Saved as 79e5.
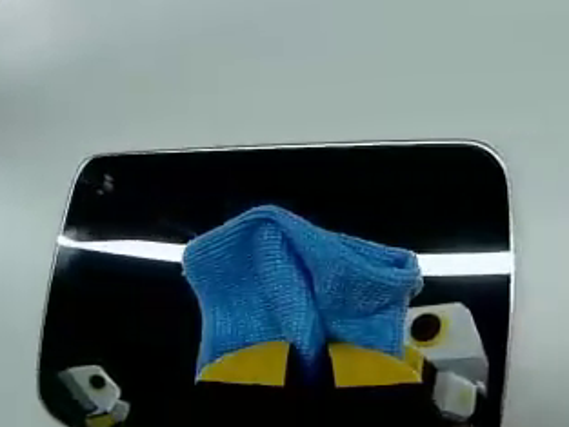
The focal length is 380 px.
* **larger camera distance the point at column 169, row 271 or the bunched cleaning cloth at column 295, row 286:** the point at column 169, row 271
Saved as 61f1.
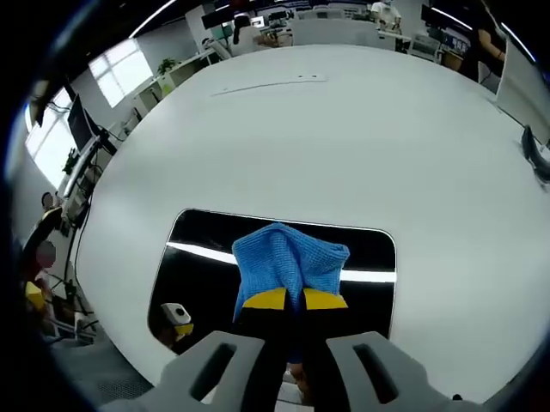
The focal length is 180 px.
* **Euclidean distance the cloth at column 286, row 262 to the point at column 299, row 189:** 0.093 m
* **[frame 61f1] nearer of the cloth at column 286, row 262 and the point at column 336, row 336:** the point at column 336, row 336
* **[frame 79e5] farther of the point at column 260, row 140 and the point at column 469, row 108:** the point at column 260, row 140
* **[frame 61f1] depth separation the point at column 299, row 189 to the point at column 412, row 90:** 0.092 m
